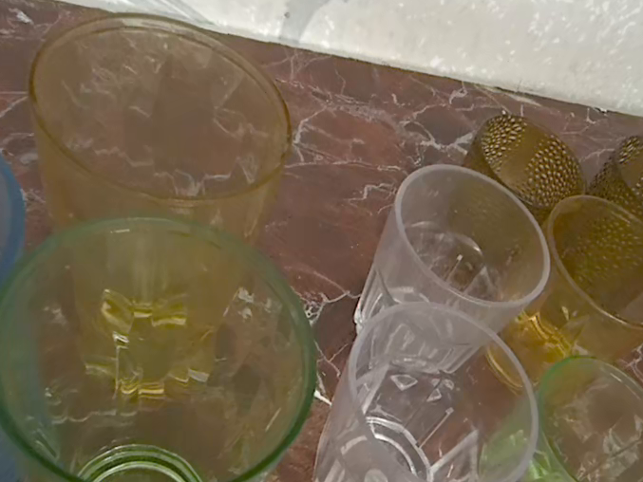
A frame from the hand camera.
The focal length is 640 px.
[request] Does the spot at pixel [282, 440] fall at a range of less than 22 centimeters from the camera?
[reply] yes
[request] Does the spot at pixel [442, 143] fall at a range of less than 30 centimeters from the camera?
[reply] no
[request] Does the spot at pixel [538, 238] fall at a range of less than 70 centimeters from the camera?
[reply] yes
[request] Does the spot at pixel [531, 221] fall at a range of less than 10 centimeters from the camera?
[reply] no
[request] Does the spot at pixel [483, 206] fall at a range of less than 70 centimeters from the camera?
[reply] yes
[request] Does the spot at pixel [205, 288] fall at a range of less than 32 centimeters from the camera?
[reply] yes
